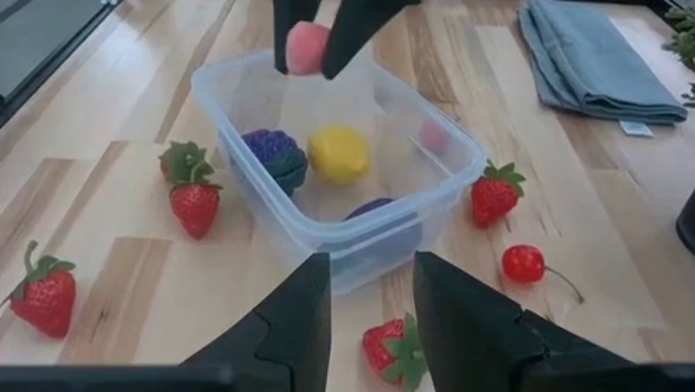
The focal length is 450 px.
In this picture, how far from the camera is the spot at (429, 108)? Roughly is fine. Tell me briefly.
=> Roughly 11in from the viewpoint.
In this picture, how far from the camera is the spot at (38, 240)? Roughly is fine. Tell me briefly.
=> Roughly 11in from the viewpoint.
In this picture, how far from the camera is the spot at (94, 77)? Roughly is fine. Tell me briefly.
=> Roughly 17in from the viewpoint.
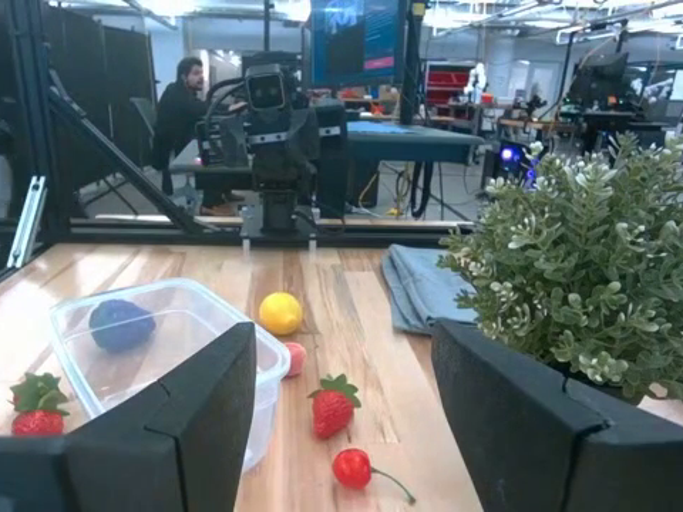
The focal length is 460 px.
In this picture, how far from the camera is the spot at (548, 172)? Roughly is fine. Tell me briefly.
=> Roughly 12in from the viewpoint.
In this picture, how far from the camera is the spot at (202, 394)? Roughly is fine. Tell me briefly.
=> Roughly 3in from the viewpoint.
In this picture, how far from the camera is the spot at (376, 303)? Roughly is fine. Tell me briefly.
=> Roughly 22in from the viewpoint.
